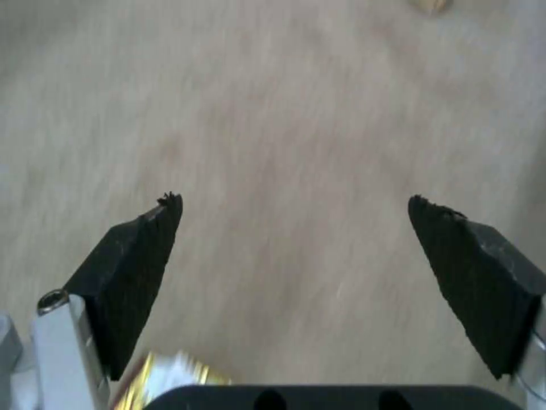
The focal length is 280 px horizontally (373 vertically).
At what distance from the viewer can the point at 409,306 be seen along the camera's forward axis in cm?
29.7

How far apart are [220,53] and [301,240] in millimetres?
258

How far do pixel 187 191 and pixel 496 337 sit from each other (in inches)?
12.05

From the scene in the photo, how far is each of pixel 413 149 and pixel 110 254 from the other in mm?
389

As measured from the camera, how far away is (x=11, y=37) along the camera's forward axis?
0.405 meters

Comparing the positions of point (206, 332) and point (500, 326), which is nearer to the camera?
point (500, 326)

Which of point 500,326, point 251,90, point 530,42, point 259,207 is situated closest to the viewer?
point 500,326

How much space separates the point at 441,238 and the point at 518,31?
0.600 metres

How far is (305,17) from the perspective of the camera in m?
0.470

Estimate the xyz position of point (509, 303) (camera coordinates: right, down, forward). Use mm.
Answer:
(64, 20, 74)

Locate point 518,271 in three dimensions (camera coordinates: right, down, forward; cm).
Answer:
(6.7, 1.4, 7.5)

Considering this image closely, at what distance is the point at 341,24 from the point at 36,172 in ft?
1.544

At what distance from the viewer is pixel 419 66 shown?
0.443m

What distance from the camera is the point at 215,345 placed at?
27.0 cm

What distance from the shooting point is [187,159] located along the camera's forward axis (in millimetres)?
348

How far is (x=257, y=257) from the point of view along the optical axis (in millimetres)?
307

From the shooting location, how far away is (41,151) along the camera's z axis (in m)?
0.338

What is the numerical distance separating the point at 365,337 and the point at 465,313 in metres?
0.208

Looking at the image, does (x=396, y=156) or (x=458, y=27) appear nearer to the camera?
(x=396, y=156)

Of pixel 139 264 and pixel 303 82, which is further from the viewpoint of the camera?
pixel 303 82

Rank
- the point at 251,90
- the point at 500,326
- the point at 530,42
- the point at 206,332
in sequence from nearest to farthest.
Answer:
the point at 500,326 < the point at 206,332 < the point at 251,90 < the point at 530,42

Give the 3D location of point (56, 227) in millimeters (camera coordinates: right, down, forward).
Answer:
(-241, 19, 303)

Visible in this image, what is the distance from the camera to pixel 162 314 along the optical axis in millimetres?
278
